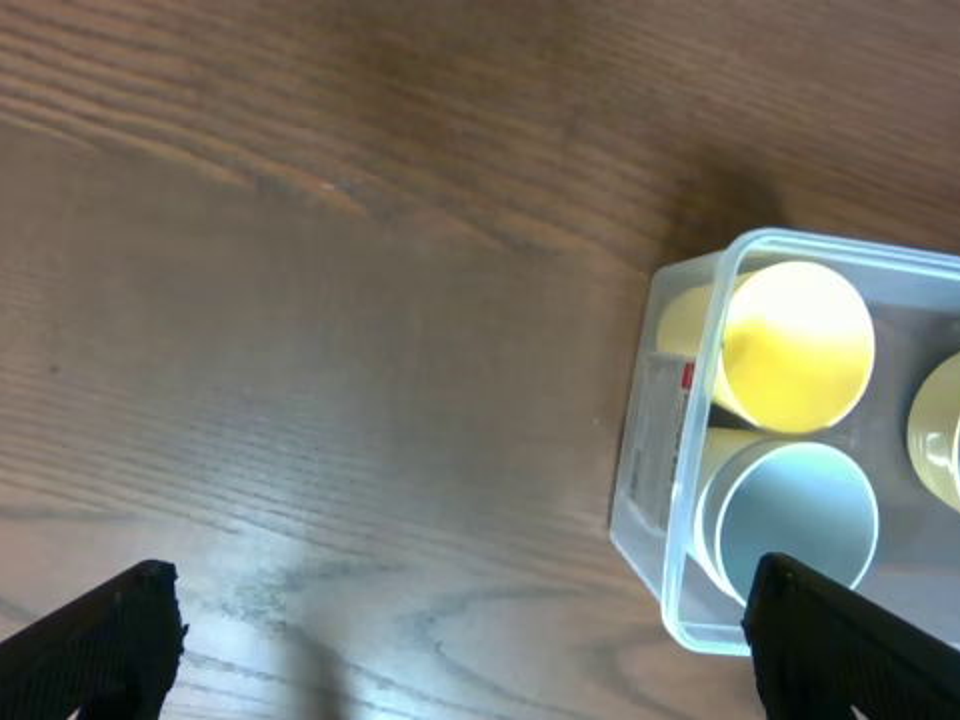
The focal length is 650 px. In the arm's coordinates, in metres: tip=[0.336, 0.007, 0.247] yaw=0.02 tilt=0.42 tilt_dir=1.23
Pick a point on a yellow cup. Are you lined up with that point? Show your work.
Yellow cup: pixel (799, 347)
Spot straight below the gripper: (373, 390)
Offset right in the image ≈ 0.201 m
Offset up in the image ≈ 0.028 m
Image right, in the arm's axes = (cos(yaw), sin(yaw)) = (cos(0.02), sin(0.02)) = (1.000, 0.020)
Image up, in the arm's axes = (-sin(yaw), cos(yaw)) = (-0.020, 1.000)
Move = offset right × image right + offset up × image up = 0.201 × (1.000, 0.020) + 0.028 × (-0.020, 1.000) = (0.200, 0.032) m
Target = tip + move = (0.336, 0.007) + (0.200, 0.032) = (0.536, 0.039) m
Distance to move = √(0.200² + 0.032²) = 0.203 m
Lined up (within 0.02 m)? 0.203 ≥ 0.02, so no
